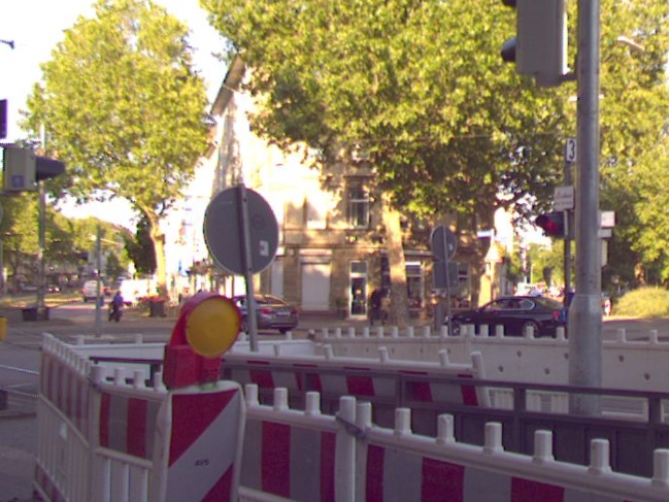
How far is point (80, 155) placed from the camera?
71727 mm

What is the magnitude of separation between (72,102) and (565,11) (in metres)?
58.5

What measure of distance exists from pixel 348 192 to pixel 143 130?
19.5 m

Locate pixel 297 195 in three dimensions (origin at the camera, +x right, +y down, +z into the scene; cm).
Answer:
(-176, -281, 5449)

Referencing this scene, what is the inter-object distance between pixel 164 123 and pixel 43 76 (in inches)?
410

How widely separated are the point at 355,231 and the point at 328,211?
1788mm

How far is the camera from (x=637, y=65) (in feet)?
161

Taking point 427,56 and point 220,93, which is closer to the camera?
point 427,56

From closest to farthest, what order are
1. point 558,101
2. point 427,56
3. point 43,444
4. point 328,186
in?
1. point 43,444
2. point 427,56
3. point 558,101
4. point 328,186

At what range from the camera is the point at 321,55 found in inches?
1441

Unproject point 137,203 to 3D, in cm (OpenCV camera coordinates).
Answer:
(-1116, -265, 6246)

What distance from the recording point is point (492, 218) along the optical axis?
162ft

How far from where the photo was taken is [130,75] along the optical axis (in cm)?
7248

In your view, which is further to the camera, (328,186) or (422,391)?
(328,186)

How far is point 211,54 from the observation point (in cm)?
3863

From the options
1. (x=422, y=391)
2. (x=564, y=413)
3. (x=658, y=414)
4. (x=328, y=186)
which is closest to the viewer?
(x=422, y=391)

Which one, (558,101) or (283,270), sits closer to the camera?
(558,101)

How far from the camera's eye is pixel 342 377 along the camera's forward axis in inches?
218

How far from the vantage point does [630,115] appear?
147ft

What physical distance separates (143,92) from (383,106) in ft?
90.3

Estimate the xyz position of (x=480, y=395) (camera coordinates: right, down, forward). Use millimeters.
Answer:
(710, 674, 4888)

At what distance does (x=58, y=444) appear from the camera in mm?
10010

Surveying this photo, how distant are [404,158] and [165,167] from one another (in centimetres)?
2660
